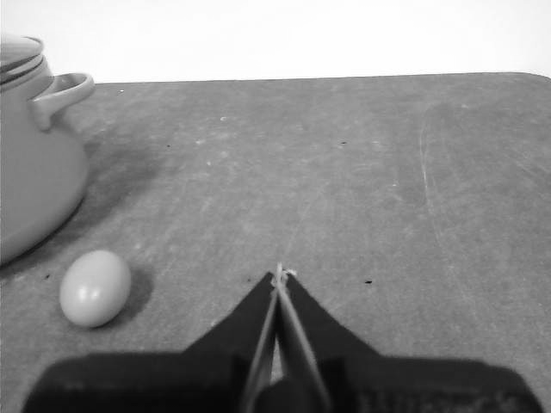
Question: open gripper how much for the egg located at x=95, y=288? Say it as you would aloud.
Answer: four centimetres

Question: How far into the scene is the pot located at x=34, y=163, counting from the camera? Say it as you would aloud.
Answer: thirty centimetres

